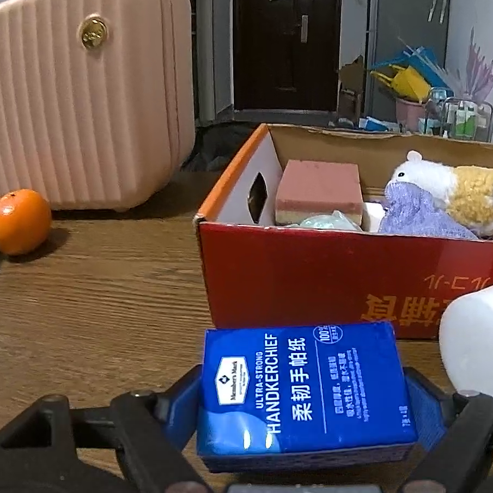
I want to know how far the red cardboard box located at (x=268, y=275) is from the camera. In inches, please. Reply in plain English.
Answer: The estimated depth of the red cardboard box located at (x=268, y=275) from the camera is 8.3 in.
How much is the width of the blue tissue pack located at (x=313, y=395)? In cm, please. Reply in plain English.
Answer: A grasp on the blue tissue pack located at (x=313, y=395) requires a jaw opening of about 6.9 cm.
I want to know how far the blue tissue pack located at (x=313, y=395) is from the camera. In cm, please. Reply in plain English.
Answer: The camera sees the blue tissue pack located at (x=313, y=395) at a depth of 13.0 cm.
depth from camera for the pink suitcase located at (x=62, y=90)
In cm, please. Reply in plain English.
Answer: The z-distance from the camera to the pink suitcase located at (x=62, y=90) is 28.6 cm.
